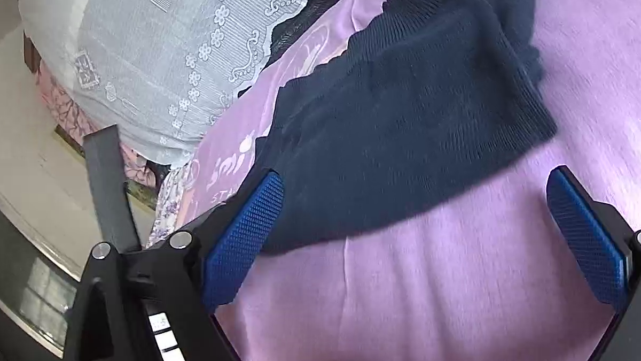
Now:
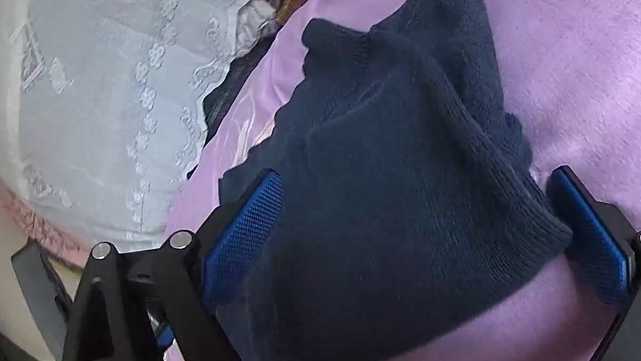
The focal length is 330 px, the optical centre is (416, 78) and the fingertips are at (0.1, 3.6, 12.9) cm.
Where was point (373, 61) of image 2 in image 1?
[444, 3]
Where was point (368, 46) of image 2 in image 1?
out of view
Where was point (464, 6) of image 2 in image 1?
out of view
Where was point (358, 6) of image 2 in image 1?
out of view
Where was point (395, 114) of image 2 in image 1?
[453, 40]
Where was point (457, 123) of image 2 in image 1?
[500, 49]
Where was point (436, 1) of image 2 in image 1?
out of view
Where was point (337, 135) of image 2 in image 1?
[403, 54]
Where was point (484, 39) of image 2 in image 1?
out of view
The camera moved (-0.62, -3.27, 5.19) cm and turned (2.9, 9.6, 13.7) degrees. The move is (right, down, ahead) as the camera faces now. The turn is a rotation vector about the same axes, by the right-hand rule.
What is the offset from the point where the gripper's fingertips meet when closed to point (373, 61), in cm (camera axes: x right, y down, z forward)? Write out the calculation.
In image 1: (444, 3)
Lens distortion: small
With the camera's turn undone = (444, 3) rotated by (-2.9, -9.6, -13.7) degrees = (373, 22)
Parallax in y = 22 − 61 = -39 px
Pixels from centre = 22 − 78 = -56 px
Depth = (focal length × move down − pixels from centre × move ahead) / parallax = (330 × (-3.27) − (-56) × 5.19) / (-39) = (-1079.1 − (-290.64)) / (-39) = -788.46 / (-39) = 20.2 cm
Right of the camera = (x − centre x) × depth / focal length = (373 − 416) × 20.2 / 330 = -2.6 cm
Down from the camera = (y − centre y) × depth / focal length = (61 − 78) × 20.2 / 330 = -1.0 cm
From the fingertips = (right, down, depth) − fingertips = (-2.6, -1.0, 20.2) − (0.1, 3.6, 12.9) = (-2.7, -4.6, 7.3) cm
Between the fingers? no
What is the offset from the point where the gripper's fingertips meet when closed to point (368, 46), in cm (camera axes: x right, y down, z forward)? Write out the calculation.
In image 1: out of view, so can't triangulate
Estimated depth ≈ 20.5 cm
Right of the camera = (x − centre x) × depth / focal length = (368 − 416) × 20.5 / 330 = -3.0 cm
Down from the camera = (y − centre y) × depth / focal length = (46 − 78) × 20.5 / 330 = -2.0 cm
From the fingertips = (right, down, depth) − fingertips = (-3.0, -2.0, 20.5) − (0.1, 3.6, 12.9) = (-3.1, -5.6, 7.6) cm
Between the fingers? no
